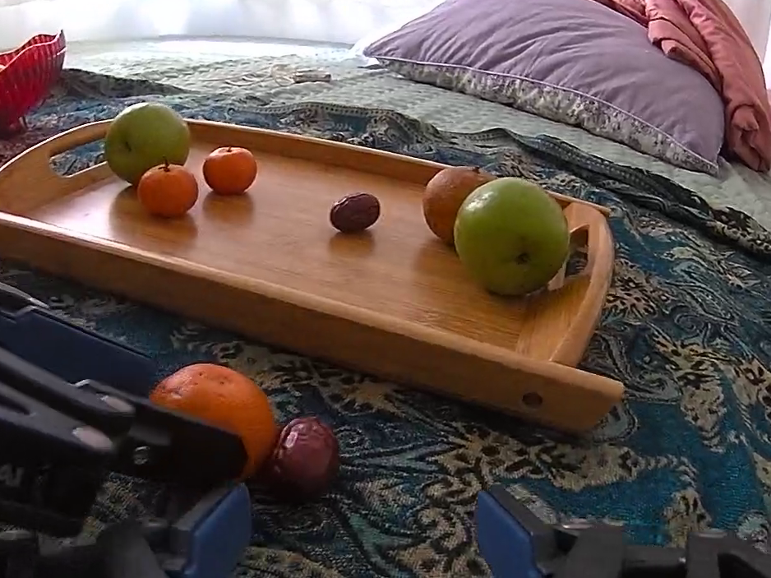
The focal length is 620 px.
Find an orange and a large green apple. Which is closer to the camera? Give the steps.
Orange: at (210, 393), depth ≈ 17.6 cm
Large green apple: at (511, 233), depth ≈ 27.9 cm
Depths: 17.6 < 27.9
Answer: orange
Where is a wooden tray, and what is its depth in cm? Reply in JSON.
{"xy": [406, 330], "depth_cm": 22.8}
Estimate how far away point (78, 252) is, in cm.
26.4
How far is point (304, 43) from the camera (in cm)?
159.7
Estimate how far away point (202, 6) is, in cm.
173.7
